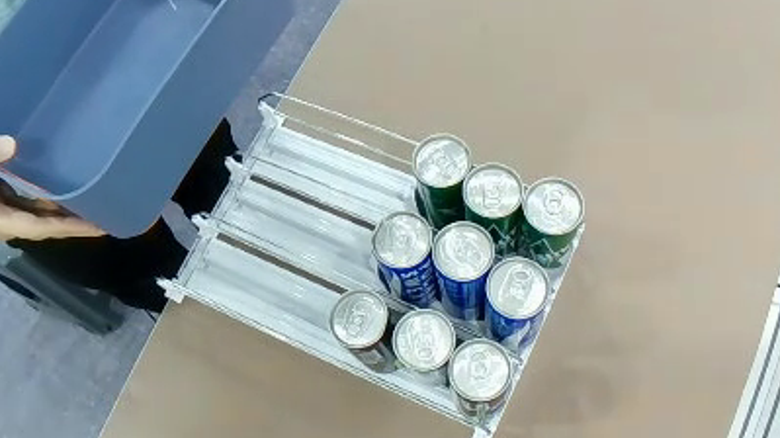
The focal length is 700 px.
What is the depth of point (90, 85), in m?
0.58
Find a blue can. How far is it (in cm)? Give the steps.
Position in the image: (403, 235)
Opposite edges: (379, 262), (431, 257)
Size in pixels = √((431 - 379)² + (262 - 257)²) = 52 px
Actual size ≈ 4.4 cm
Depth = focal length · actual size / size in pixels = 700 · 4.4 / 52 = 59.2 cm
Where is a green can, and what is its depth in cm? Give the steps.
Position in the image: (552, 229)
Opposite edges: (523, 221), (584, 226)
Size in pixels = √((584 - 523)² + (226 - 221)²) = 61 px
Actual size ≈ 5.2 cm
Depth = focal length · actual size / size in pixels = 700 · 5.2 / 61 = 59.7 cm
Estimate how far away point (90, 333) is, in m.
1.74
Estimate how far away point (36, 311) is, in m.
1.77
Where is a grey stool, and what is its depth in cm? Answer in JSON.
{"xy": [104, 319], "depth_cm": 167.3}
